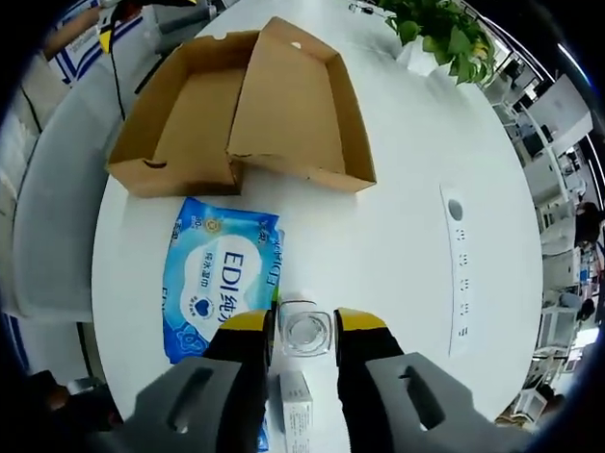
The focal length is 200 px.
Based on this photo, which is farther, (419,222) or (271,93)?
(419,222)

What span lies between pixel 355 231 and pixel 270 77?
0.226 metres

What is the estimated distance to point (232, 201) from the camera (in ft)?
0.777

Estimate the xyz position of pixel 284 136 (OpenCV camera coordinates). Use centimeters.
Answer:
(-1.9, -9.4, 19.7)

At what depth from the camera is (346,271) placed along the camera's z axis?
9.11 inches

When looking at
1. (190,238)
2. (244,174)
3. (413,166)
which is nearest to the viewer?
(190,238)

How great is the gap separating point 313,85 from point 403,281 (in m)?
0.314

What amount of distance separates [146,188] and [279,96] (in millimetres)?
196

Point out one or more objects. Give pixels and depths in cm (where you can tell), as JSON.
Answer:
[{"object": "white carton", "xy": [297, 417]}, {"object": "small clear bottle", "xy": [306, 331]}, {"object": "pack", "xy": [220, 278], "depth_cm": 17.5}, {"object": "white socket strip", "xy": [457, 273], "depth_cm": 24.7}, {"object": "box", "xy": [181, 124], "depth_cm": 25.4}]

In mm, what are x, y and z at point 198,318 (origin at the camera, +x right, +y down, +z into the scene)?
(-97, 88, 159)

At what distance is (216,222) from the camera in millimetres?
189

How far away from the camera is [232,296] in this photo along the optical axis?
0.174 metres

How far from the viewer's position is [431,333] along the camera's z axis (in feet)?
0.723

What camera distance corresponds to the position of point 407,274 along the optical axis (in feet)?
0.783

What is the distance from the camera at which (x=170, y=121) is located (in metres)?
0.253

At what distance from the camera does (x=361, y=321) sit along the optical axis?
9.0 centimetres

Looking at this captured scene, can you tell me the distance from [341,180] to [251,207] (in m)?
0.110

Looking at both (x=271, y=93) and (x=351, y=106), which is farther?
(x=351, y=106)
